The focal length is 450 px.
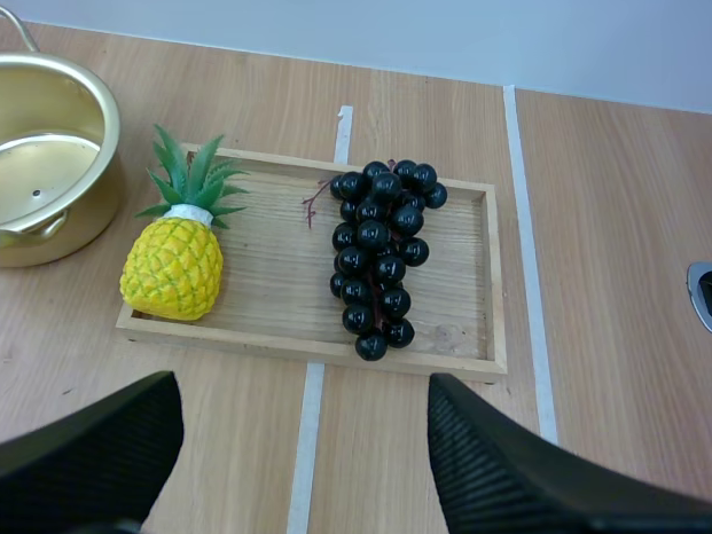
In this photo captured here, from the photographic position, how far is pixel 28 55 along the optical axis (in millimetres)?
317

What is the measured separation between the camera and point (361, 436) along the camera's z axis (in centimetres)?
29.3

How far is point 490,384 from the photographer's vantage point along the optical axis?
0.318 metres

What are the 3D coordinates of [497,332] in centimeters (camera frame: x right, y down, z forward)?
(9.9, 4.6, 31.2)

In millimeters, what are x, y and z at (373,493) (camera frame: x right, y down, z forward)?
(11, 144, 279)

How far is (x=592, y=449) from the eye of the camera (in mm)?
304

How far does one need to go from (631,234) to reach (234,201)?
0.345 meters

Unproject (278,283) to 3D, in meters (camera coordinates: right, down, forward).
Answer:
(-0.057, 0.012, 0.328)

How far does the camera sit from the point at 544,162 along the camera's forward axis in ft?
1.379

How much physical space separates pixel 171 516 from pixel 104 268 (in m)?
0.181

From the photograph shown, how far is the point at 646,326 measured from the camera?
0.352m

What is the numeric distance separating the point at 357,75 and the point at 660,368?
0.376 m

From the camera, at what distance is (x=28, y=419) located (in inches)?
10.98

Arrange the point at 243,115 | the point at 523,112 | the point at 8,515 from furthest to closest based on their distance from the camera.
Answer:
1. the point at 523,112
2. the point at 243,115
3. the point at 8,515

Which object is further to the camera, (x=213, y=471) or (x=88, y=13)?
(x=88, y=13)

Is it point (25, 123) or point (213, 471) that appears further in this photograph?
point (25, 123)

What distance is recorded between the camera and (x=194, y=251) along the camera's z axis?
0.905 ft

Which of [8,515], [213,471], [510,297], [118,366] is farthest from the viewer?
[510,297]

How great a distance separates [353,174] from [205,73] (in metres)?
0.213

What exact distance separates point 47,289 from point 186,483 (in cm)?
17.4

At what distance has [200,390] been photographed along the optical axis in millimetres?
297

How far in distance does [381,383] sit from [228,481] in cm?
11.6

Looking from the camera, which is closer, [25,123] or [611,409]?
[611,409]
